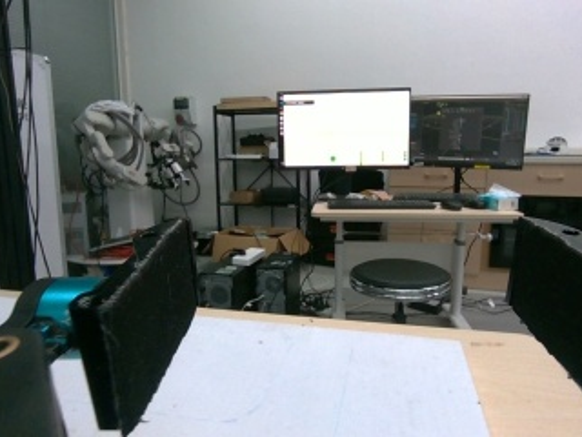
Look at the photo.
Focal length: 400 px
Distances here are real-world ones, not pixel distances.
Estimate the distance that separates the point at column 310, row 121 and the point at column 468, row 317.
4.6 feet
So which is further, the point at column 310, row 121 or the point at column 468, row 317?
the point at column 468, row 317
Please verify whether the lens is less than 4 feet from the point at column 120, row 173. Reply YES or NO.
NO
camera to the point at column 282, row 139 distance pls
6.3 feet
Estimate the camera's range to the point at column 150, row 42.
12.7 feet
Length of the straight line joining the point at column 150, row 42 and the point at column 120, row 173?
5.4 feet
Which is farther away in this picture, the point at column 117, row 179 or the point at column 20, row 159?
the point at column 117, row 179
